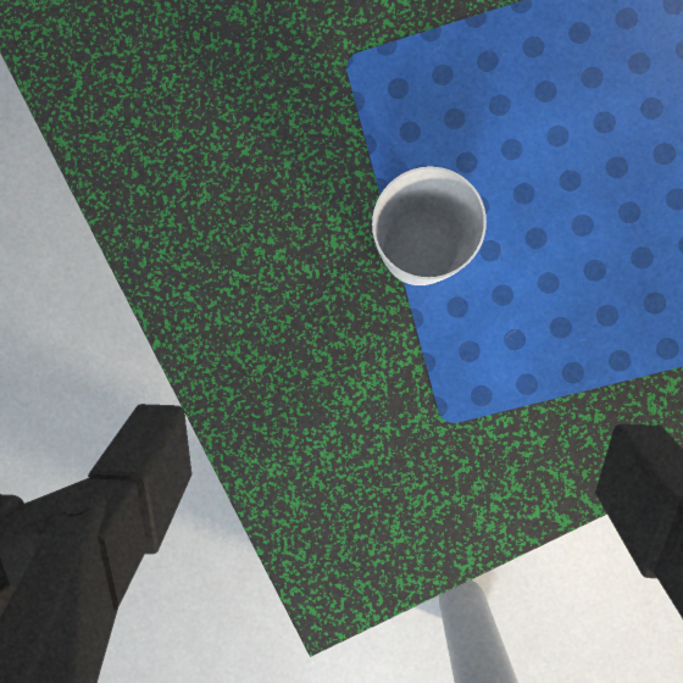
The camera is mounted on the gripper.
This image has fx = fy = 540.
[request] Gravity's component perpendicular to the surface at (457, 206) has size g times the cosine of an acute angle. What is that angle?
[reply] 86°
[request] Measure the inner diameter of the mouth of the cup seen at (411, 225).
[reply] 6.5 centimeters
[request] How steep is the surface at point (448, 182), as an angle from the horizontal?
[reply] 88°
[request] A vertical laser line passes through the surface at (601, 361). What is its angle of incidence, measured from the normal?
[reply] 0°
